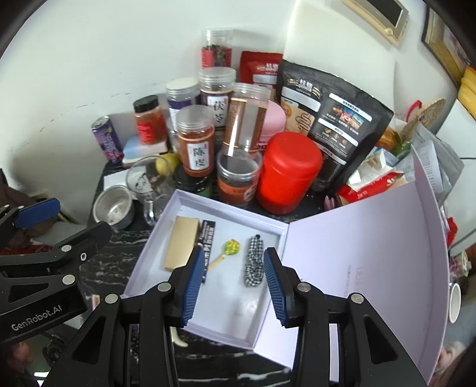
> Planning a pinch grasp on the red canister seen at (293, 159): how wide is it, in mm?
94 millimetres or so.
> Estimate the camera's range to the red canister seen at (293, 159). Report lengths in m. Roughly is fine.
Roughly 0.27 metres.
